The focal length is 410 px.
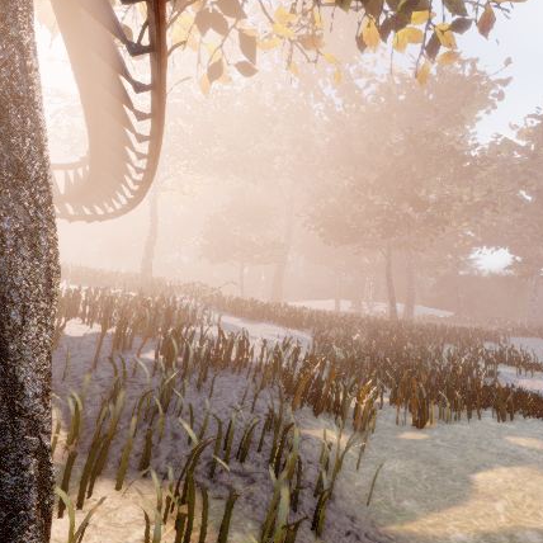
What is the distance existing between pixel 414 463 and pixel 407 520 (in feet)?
7.54

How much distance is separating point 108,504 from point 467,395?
9.06 metres

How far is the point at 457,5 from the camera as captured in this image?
28.2ft

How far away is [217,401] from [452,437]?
5.43 m

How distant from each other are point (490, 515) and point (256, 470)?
11.1 feet

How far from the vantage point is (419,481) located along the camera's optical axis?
21.5 feet

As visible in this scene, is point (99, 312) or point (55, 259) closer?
point (55, 259)

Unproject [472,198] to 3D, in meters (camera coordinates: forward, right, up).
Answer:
(47.78, 24.42, 8.76)

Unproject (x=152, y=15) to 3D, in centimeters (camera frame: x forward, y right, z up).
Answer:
(523, -147, 320)

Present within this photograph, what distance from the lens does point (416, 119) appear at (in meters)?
46.2

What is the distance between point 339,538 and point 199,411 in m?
3.62

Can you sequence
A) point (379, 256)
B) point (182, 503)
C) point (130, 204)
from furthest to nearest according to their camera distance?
point (379, 256), point (130, 204), point (182, 503)

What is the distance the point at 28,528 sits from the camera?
1.66 metres

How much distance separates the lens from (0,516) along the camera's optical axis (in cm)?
156

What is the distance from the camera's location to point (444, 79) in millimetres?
51527

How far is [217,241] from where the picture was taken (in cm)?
4646

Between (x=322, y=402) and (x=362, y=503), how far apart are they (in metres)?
3.85

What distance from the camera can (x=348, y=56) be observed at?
4735cm

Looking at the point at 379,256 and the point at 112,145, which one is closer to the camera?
the point at 112,145

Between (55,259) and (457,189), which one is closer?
(55,259)

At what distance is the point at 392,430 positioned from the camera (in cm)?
930

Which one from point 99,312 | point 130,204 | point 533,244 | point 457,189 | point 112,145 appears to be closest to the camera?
point 112,145

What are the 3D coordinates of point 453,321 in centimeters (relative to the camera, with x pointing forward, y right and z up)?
(6283, 2913, -803)
